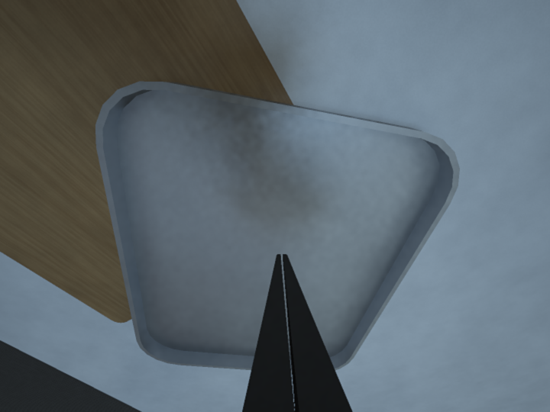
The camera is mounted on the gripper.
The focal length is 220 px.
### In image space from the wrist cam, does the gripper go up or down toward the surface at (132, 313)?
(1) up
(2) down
2

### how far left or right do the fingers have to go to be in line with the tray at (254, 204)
Left 1.8 cm

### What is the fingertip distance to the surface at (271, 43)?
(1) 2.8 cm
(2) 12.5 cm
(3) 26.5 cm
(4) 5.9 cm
2

